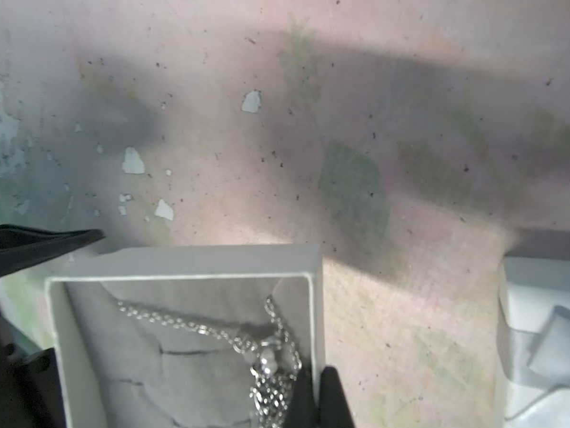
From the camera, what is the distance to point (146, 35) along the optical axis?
0.177m

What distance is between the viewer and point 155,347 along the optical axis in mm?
113

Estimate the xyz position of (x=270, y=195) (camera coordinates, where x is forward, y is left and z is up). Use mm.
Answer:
(168, 7, 9)

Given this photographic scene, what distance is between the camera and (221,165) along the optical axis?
0.178m

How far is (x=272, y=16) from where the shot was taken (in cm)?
14.0

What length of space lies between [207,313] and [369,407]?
0.393 feet

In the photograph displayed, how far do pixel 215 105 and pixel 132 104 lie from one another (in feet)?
0.207

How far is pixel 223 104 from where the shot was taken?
16.6 centimetres

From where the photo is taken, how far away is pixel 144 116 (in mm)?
196

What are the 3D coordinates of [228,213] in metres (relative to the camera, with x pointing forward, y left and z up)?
(0.186, 0.031, 0.001)

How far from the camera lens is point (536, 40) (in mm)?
98

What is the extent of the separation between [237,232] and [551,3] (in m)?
0.162

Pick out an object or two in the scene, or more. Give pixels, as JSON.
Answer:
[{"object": "silver necklace", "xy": [270, 391]}]

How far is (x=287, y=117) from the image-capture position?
150mm

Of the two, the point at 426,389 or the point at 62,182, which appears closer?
the point at 426,389

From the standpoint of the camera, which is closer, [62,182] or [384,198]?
[384,198]

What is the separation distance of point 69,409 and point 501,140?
0.557ft

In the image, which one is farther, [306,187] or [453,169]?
[306,187]
